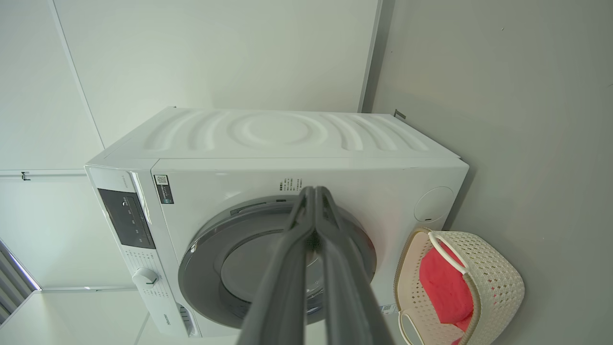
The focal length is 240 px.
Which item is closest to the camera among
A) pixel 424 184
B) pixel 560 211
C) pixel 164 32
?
pixel 560 211

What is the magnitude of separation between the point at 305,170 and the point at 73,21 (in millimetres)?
953

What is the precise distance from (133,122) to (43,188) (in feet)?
1.796

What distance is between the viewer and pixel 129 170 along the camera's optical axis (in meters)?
0.441

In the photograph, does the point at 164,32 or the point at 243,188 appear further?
the point at 164,32

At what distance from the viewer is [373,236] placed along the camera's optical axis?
0.557 m

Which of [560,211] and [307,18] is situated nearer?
[560,211]

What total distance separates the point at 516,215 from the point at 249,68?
2.911ft

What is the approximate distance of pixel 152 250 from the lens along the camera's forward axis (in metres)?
0.544

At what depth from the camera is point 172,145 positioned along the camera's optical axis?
53.2 cm

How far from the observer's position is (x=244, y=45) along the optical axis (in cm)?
81.1

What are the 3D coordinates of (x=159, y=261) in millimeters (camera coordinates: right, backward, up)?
(-350, -561, -174)

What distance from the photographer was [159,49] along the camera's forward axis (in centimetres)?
79.5

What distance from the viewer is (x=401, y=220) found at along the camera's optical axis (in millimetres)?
545

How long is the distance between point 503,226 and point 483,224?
49 millimetres

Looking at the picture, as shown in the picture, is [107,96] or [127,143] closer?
[127,143]

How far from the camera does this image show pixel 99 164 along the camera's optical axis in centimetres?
44.7

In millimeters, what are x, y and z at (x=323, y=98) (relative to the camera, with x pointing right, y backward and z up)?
(78, -931, 365)

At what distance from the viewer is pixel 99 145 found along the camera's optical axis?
930 millimetres

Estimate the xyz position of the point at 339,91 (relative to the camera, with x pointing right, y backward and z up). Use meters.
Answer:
(0.141, -0.926, 0.394)

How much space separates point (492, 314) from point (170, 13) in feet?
3.781

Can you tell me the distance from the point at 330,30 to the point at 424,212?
27.58 inches

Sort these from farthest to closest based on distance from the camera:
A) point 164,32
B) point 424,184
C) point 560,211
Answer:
point 164,32 → point 424,184 → point 560,211
